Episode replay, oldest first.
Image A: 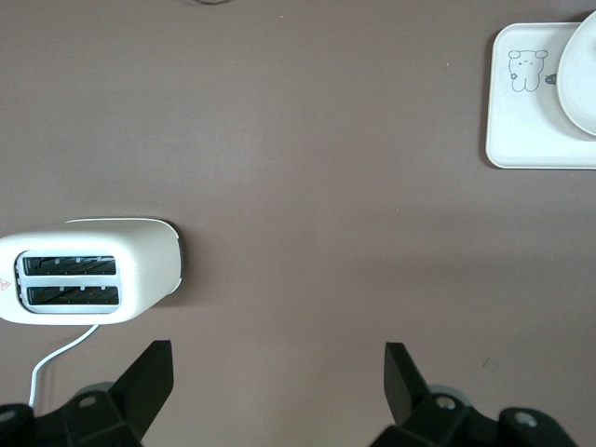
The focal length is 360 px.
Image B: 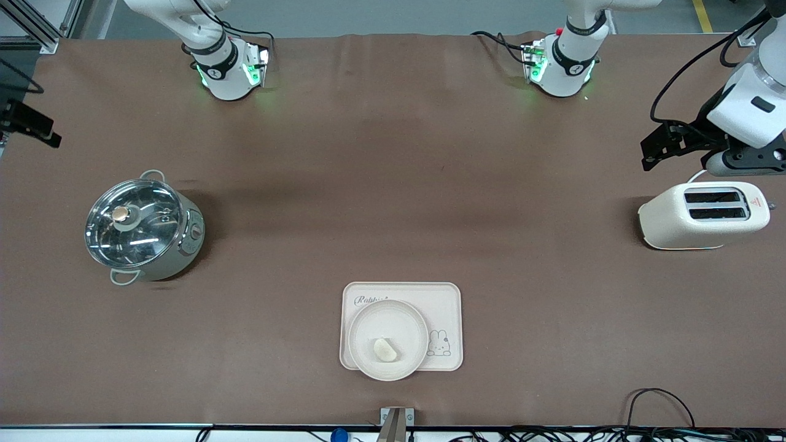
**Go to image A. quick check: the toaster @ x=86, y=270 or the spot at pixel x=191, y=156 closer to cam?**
toaster @ x=86, y=270

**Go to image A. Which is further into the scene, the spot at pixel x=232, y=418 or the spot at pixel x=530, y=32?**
spot at pixel x=232, y=418

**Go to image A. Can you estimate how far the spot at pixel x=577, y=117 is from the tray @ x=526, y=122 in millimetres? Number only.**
77

